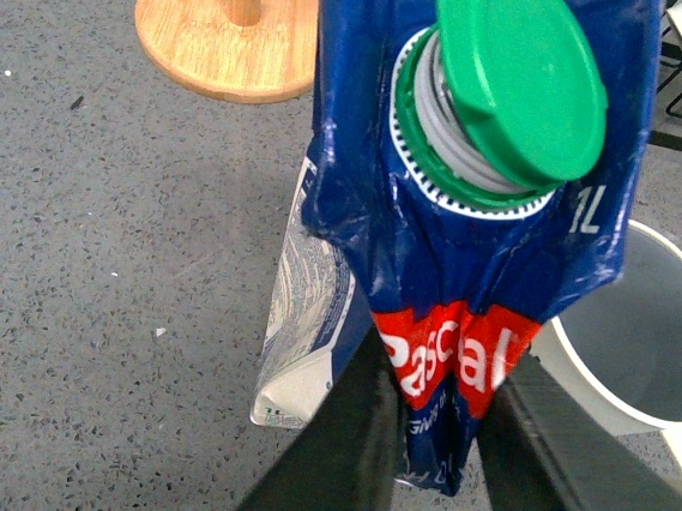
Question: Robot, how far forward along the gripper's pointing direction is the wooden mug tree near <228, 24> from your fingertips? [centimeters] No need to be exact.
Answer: Approximately 26 centimeters.

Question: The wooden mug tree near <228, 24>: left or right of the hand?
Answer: Hmm, left.

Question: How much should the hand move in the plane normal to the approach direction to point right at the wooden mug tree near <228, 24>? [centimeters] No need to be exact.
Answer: You'd move 11 centimeters to the left and 3 centimeters up.

